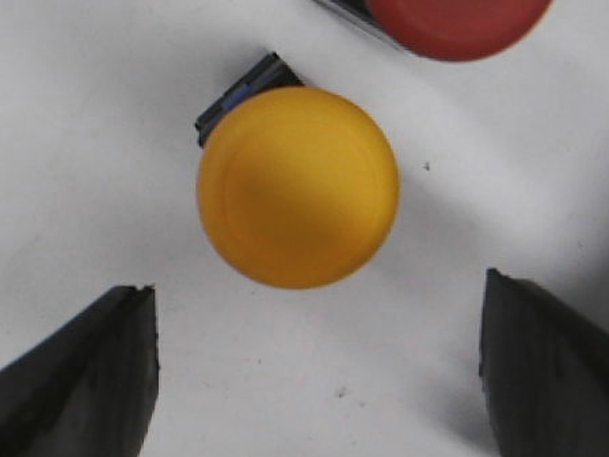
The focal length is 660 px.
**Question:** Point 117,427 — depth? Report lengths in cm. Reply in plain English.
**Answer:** Its depth is about 10.2 centimeters.

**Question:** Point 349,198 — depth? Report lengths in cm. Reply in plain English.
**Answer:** Its depth is about 12.5 centimeters.

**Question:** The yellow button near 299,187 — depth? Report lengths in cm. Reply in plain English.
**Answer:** Its depth is about 12.3 centimeters.

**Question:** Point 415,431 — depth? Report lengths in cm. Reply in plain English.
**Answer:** Its depth is about 22.9 centimeters.

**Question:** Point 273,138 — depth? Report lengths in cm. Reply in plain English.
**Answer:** Its depth is about 12.1 centimeters.

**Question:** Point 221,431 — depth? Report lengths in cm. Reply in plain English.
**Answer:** Its depth is about 22.3 centimeters.

